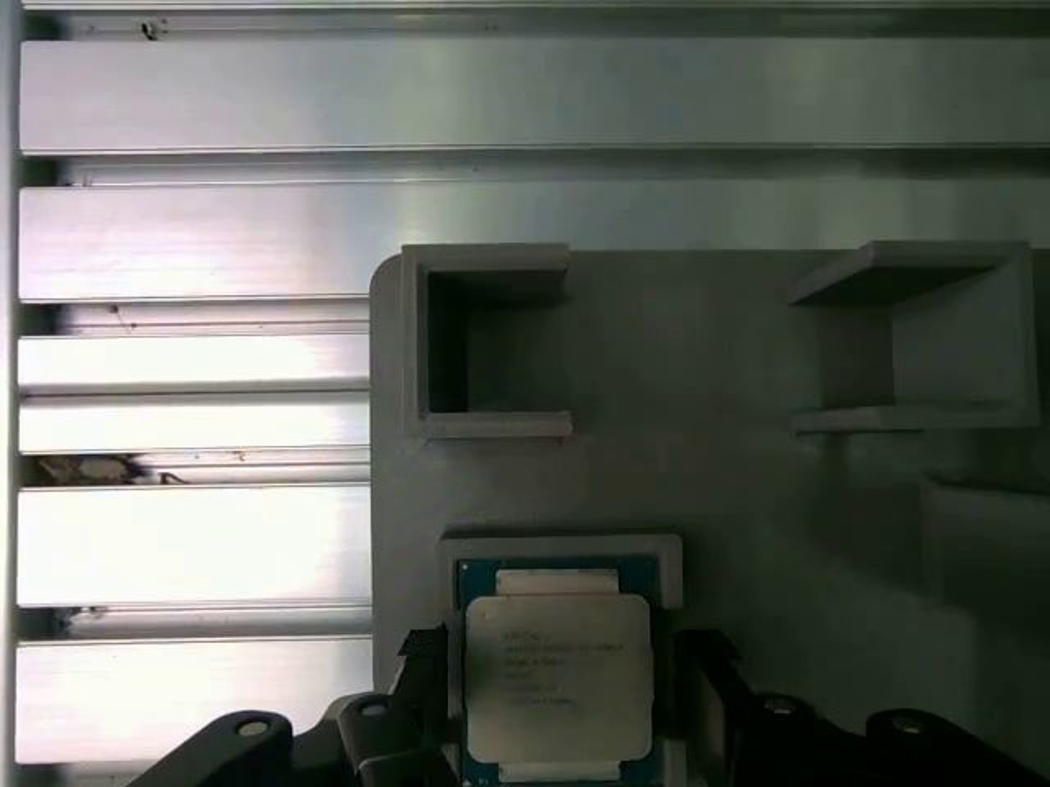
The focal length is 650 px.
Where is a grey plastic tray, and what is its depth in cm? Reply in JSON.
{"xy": [721, 474], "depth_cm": 16.5}
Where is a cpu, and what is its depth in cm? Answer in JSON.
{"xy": [556, 673], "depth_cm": 14.8}
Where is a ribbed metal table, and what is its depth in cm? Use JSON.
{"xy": [182, 543], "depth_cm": 16.8}
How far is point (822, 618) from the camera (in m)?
0.17
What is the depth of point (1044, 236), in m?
0.17
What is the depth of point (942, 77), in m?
0.18
